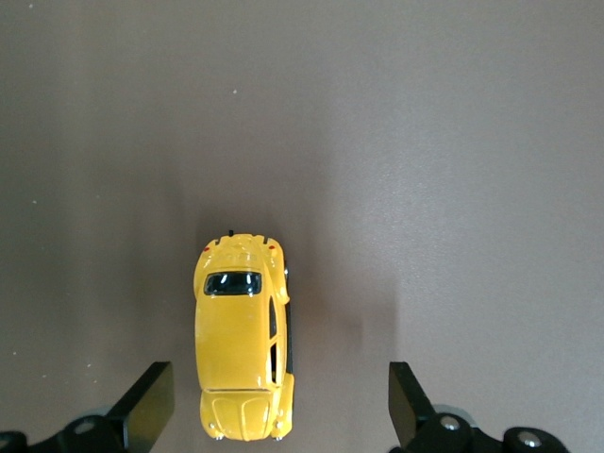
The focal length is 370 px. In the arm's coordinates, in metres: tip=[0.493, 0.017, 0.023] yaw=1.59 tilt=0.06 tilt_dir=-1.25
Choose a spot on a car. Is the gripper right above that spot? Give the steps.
Car: at (242, 333)
Going straight down, the gripper lands at: (284, 358)
Gap right in the image ≈ -0.017 m
Gap up in the image ≈ 0.018 m
Image right, in the arm's axes = (cos(yaw), sin(yaw)) = (cos(1.59), sin(1.59)) = (-0.019, 1.000)
Image up, in the arm's axes = (-sin(yaw), cos(yaw)) = (-1.000, -0.019)
Move = gap right · image right + gap up · image up = -0.017 · (-0.019, 1.000) + 0.018 · (-1.000, -0.019) = (-0.018, -0.017) m
Goal = tip + move = (0.493, 0.017) + (-0.018, -0.017) = (0.475, 0.000) m
Length of the move = √((-0.018)² + (-0.017)²) = 0.025 m
Lined up (within 0.02 m)? 0.025 ≥ 0.02, so no
